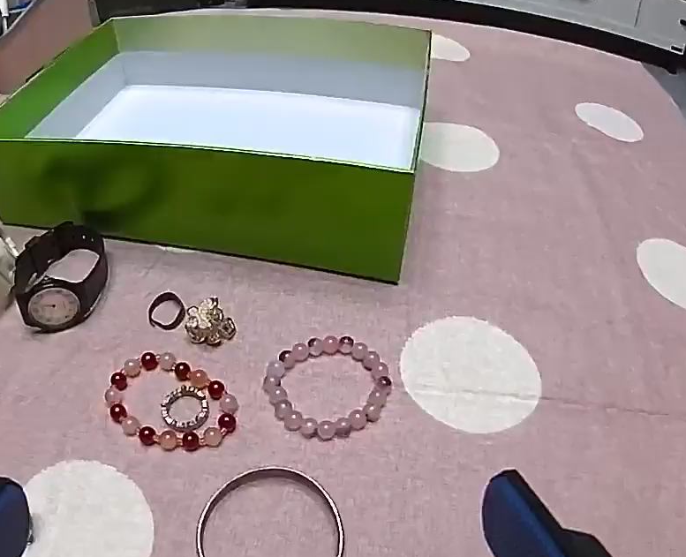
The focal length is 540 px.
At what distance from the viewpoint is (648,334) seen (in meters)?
0.287

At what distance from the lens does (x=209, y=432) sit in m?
0.226

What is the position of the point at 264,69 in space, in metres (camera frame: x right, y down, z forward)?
(-0.061, -0.177, 0.432)

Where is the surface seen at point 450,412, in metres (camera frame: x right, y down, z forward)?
(0.052, 0.062, 0.247)

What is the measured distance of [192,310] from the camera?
0.873 ft

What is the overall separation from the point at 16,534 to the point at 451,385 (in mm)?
208

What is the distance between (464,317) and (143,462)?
0.585 ft

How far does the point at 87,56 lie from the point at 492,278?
358 millimetres

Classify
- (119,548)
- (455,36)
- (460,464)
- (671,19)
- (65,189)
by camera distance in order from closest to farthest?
(119,548)
(460,464)
(65,189)
(455,36)
(671,19)

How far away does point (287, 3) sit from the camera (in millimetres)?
1823

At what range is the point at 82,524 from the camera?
0.195 meters

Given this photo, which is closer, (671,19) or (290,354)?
(290,354)

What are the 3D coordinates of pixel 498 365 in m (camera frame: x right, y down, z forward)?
(0.080, 0.043, 0.267)

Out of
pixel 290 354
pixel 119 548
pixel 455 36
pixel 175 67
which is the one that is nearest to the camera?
pixel 119 548

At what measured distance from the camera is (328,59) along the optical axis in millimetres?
417

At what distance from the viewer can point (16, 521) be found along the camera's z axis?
0.087 metres

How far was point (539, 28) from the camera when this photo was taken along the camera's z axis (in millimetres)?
1783

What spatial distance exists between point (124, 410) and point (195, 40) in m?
0.326

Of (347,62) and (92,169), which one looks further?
(347,62)

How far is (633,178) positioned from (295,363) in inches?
12.70

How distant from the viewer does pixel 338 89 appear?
1.427 feet

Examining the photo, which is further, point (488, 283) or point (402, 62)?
point (402, 62)

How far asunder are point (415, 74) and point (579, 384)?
0.890 feet
